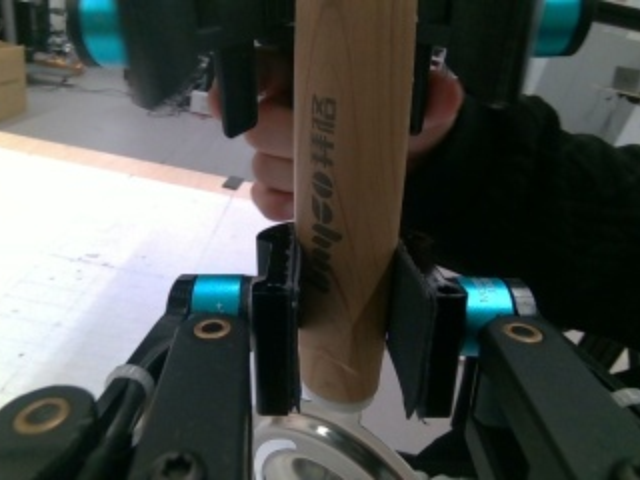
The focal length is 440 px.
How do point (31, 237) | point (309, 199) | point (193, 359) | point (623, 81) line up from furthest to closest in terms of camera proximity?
point (623, 81) → point (31, 237) → point (309, 199) → point (193, 359)

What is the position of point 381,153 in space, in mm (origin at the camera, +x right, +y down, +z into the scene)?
(11, -16, 79)

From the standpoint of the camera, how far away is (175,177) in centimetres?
55.4

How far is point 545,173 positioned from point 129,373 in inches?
10.07

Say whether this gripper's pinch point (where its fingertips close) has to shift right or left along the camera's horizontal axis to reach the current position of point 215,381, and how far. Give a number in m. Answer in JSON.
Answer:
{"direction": "left", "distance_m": 0.018}

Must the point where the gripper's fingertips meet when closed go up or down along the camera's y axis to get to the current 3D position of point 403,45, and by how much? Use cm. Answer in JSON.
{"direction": "up", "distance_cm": 4.1}

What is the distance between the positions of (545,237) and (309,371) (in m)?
0.22

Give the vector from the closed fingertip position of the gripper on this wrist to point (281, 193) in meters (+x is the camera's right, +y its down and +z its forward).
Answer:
(-0.022, -0.028, 0.081)

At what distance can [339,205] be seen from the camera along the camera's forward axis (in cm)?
8.3

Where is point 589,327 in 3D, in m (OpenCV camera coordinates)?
(0.174, 0.056, 0.288)

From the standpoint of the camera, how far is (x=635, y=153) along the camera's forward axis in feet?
0.92

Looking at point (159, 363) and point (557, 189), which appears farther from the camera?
point (557, 189)

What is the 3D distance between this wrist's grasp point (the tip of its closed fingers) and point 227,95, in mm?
83

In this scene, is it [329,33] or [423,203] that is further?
[423,203]

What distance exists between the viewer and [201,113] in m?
3.16

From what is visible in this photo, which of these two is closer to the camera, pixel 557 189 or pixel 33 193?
pixel 557 189

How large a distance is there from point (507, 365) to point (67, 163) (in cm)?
57.4

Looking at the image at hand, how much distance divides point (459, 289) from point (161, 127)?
2.94 m

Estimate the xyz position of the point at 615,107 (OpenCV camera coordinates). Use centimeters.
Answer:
(223.1, -100.9, 338.2)

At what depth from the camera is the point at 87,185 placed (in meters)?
0.48

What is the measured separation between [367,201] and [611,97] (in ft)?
13.43

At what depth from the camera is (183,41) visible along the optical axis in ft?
0.31

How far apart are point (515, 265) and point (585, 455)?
23.7 centimetres

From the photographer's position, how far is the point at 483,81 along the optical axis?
94 mm

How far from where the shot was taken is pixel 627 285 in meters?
0.27

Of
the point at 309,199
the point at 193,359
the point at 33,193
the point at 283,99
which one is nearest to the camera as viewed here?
the point at 193,359

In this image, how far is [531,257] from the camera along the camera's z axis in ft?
0.87
